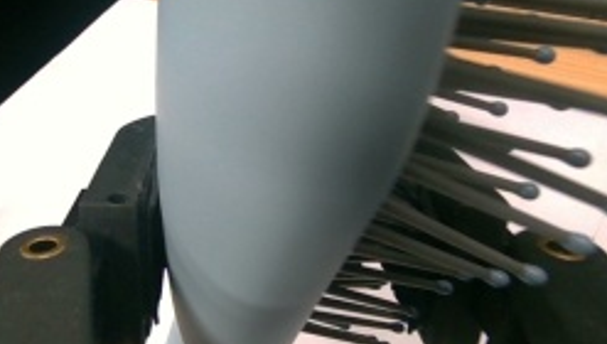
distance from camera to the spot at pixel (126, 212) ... 0.07m
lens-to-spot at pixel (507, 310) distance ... 0.07m
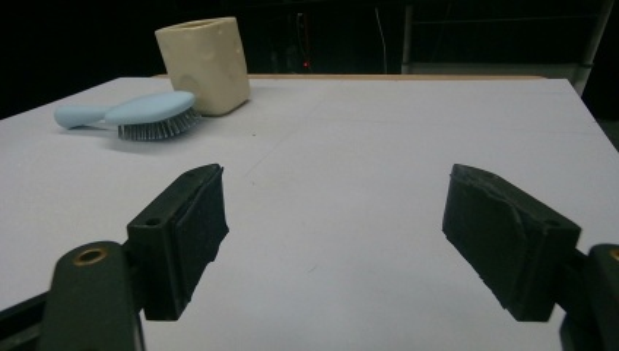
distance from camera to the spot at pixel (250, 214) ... 0.23m
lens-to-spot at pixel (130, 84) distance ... 0.63m
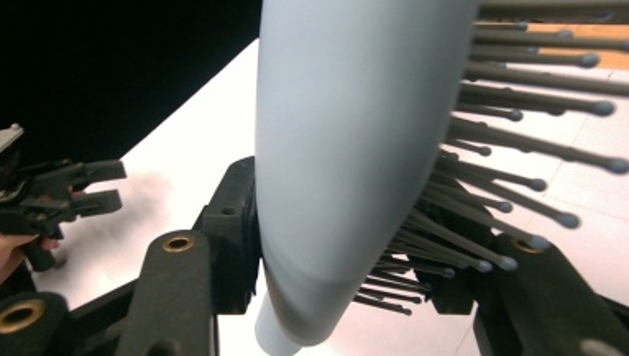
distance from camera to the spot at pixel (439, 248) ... 0.08m
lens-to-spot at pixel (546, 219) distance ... 0.25m
